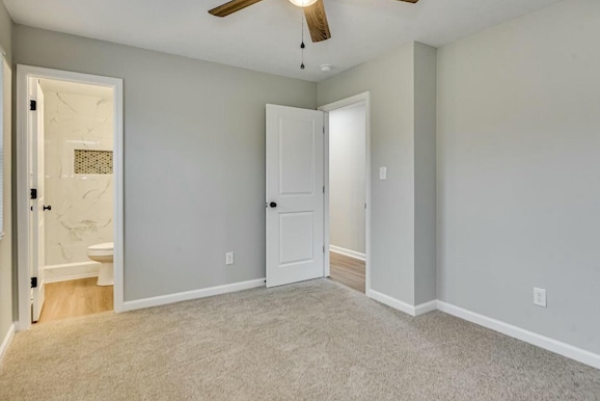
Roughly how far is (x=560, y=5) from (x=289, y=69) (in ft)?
7.56

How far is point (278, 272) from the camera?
3759 millimetres

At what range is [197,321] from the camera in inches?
112

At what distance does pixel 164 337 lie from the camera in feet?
8.40

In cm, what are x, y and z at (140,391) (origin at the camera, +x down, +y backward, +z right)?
(105, -191, -88)

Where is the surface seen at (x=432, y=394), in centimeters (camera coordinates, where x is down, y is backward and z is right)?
(104, -188, 71)

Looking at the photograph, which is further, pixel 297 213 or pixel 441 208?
pixel 297 213

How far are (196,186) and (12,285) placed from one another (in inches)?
62.4

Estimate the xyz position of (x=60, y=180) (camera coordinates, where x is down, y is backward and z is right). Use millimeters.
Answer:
(-249, -4203, -2919)

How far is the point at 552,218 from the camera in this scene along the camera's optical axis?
92.8 inches

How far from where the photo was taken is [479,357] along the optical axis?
7.43ft

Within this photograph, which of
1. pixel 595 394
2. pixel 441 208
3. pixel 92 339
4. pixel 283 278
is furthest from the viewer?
pixel 283 278

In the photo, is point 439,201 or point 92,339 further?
point 439,201

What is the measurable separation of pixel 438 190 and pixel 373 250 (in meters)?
0.84

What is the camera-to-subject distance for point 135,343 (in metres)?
2.47

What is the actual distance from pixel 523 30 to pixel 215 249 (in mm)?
3168

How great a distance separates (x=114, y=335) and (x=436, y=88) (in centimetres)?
332

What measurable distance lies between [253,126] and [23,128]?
6.39 ft

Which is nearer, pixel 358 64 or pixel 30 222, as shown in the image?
pixel 30 222

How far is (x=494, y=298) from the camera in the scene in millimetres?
2699

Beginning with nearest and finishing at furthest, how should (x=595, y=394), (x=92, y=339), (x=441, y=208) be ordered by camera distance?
(x=595, y=394)
(x=92, y=339)
(x=441, y=208)

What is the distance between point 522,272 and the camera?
253 cm

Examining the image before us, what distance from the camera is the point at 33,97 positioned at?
107 inches
